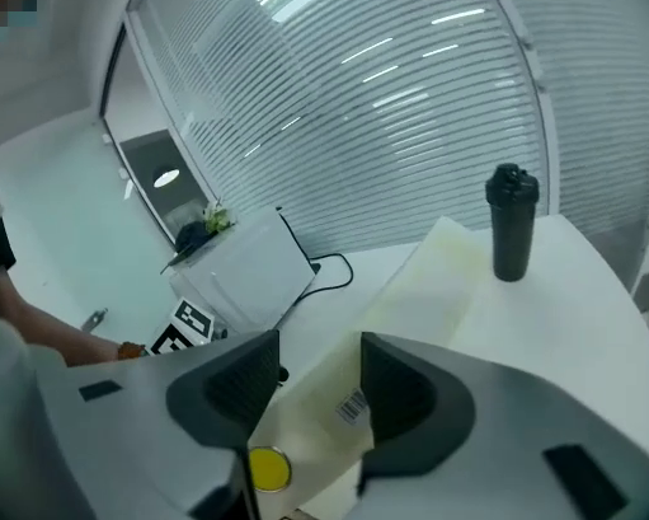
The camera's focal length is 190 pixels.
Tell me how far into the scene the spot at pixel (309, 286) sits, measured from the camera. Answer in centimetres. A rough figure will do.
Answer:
59
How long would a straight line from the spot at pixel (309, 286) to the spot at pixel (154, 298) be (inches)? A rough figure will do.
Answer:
55
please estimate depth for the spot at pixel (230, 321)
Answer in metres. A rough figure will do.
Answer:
0.40
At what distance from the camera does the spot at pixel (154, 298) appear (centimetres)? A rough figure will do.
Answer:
117
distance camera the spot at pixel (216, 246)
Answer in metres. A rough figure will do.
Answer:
0.38
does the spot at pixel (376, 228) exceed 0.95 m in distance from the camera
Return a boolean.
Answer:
false
